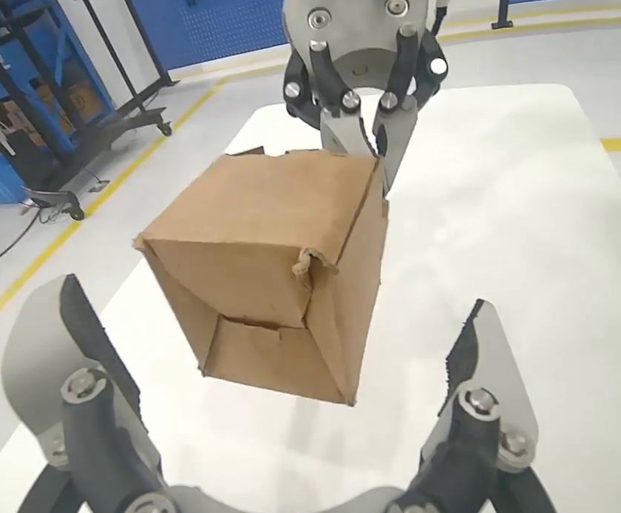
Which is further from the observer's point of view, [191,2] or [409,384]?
[191,2]

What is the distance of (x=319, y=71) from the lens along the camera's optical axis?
17.7 centimetres

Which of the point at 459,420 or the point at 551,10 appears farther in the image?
the point at 551,10

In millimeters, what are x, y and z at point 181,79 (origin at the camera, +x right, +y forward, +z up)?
(-1297, 3576, 1780)

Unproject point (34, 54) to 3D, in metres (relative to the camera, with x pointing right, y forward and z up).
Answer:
(-1.602, 1.955, 1.185)

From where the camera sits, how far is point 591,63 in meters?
1.963

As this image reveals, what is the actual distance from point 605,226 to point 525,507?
16.88 inches

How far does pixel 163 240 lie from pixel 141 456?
0.075 m

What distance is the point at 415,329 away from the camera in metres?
0.336

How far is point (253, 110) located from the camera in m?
2.513

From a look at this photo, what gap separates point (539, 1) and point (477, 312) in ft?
10.863

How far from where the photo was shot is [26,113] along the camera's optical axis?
2.012m

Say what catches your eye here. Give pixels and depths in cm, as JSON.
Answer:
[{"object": "tear", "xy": [304, 260], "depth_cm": 11.0}]

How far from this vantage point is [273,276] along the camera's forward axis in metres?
0.119

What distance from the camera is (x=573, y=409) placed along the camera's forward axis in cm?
26.1

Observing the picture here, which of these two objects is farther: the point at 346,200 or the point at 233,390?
the point at 233,390

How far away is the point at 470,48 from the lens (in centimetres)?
248.5

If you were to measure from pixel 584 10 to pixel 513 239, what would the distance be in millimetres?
3102
